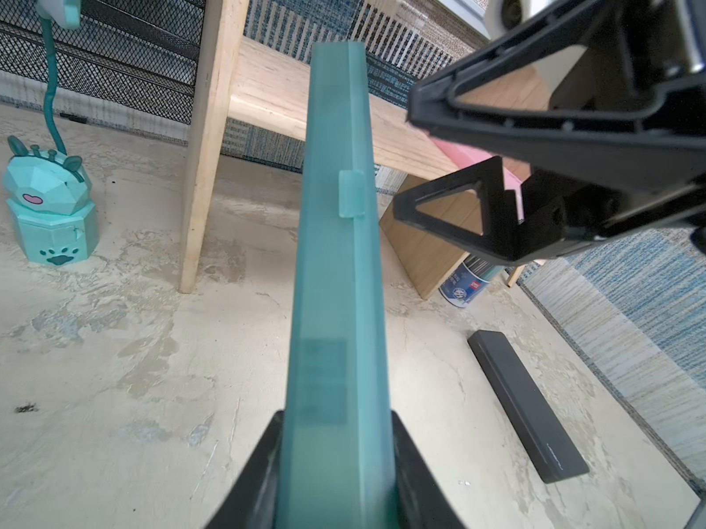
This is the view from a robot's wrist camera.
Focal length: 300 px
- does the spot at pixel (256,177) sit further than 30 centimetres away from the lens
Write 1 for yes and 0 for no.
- 1
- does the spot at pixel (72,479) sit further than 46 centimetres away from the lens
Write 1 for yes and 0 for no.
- 0
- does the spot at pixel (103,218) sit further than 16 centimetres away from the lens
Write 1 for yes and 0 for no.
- 1
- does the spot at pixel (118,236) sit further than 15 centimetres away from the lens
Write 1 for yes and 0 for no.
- 1
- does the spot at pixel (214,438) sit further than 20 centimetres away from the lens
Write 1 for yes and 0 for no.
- 1
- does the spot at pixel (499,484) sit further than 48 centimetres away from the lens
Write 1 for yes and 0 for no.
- 0
